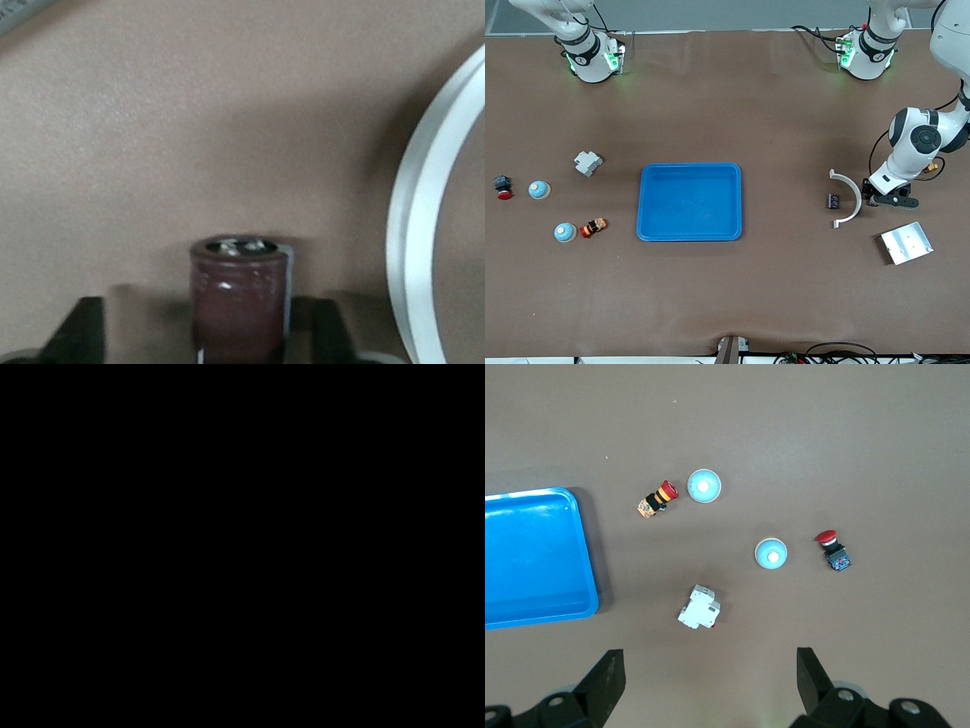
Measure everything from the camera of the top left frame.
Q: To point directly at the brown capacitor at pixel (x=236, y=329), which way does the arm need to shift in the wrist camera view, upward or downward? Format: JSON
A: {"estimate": "up"}
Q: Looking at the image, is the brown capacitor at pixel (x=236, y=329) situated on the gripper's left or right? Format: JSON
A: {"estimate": "right"}
